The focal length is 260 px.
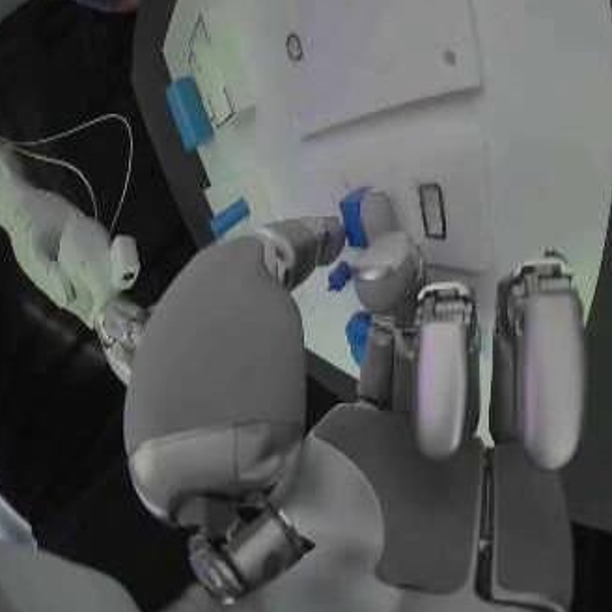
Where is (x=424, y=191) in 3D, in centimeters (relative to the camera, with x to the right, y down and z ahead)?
(5.3, -4.1, 10.2)

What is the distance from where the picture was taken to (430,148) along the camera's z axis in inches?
3.51

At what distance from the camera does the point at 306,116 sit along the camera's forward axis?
12.8 centimetres

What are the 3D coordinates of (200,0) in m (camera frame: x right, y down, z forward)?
(-0.100, -0.196, 0.141)

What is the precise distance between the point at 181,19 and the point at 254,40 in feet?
0.462

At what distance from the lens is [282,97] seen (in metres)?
0.137

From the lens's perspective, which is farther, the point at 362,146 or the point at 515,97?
the point at 362,146

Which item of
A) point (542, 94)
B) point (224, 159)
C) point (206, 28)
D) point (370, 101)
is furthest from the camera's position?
point (224, 159)

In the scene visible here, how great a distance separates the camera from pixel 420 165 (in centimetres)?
9.6

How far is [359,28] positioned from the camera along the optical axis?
78mm

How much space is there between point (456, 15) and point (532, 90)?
0.035m

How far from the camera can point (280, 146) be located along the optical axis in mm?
167

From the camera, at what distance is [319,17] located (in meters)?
0.087

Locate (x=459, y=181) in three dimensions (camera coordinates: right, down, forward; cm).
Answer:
(6.3, -4.1, 8.7)

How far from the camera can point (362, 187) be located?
0.424ft

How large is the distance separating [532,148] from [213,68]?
0.206 metres

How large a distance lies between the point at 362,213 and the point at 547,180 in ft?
0.275

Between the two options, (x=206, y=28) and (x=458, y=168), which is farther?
(x=206, y=28)

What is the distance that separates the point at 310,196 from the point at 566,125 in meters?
0.151

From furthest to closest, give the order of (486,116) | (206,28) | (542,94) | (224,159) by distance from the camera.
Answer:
(224,159) > (206,28) > (486,116) > (542,94)

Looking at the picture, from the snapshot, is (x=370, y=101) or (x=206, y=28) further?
(x=206, y=28)

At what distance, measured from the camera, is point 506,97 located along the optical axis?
0.059 m

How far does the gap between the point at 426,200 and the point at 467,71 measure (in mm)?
51
